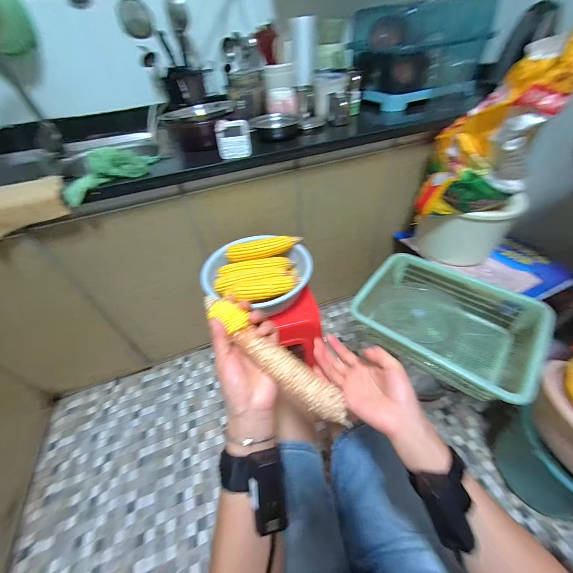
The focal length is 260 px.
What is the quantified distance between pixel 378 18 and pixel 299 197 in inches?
24.75

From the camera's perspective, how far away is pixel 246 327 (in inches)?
12.25

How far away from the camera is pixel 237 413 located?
0.286 metres

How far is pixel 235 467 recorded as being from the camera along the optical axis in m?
0.278

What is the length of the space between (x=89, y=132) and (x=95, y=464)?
115.8 centimetres

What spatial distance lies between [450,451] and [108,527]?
1027mm

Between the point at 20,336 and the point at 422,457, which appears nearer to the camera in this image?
the point at 422,457

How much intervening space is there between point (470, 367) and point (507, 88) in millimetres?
774

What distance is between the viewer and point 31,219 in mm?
625

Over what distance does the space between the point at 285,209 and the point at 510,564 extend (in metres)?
0.887

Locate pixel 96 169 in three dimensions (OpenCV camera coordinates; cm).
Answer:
(-45.2, -27.9, 61.7)

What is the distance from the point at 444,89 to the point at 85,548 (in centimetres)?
187.0

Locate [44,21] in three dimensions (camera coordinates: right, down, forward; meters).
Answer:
(-0.719, -0.787, 0.768)

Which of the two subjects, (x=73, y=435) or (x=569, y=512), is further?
(x=73, y=435)

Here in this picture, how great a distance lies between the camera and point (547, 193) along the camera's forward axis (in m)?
1.140

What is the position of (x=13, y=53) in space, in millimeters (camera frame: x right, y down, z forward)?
(-785, -670, 743)

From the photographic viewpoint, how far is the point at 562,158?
1036 millimetres

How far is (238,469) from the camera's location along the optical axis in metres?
0.277

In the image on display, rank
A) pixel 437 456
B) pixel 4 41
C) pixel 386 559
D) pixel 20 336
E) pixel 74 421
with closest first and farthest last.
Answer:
pixel 437 456, pixel 386 559, pixel 4 41, pixel 20 336, pixel 74 421

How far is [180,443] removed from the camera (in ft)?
3.051

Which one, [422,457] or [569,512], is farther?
[569,512]

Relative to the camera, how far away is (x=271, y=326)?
320 millimetres

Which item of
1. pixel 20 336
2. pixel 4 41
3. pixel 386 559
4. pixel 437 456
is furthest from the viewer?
pixel 20 336
